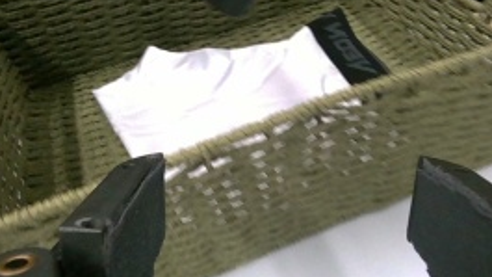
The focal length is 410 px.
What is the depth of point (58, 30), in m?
0.36
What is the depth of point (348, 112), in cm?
19.6
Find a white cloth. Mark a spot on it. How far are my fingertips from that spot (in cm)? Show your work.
Where the fingertips would meet: at (280, 174), depth ≈ 11.2 cm
White cloth: at (192, 93), depth ≈ 36.2 cm
Forward = object depth - fingertip depth = 36.2 - 11.2 = 25.0 cm
Right of the fingertips ≈ -5.9 cm
Down from the fingertips ≈ -5.7 cm
Straight-line distance = sqrt(forward^2 + right^2 + down^2) = sqrt(25.0^2 + (-5.9)^2 + (-5.7)^2) = 26.3 cm
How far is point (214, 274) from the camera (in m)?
0.26
